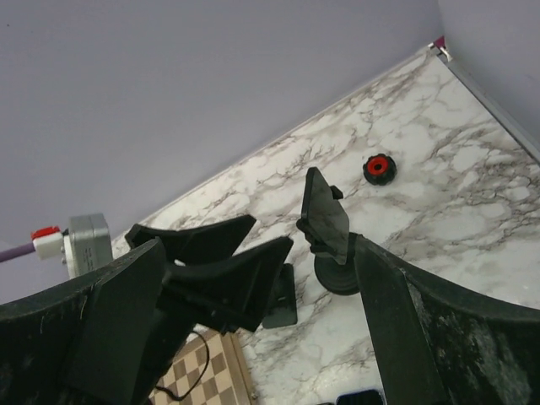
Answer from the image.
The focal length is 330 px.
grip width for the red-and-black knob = 56 millimeters
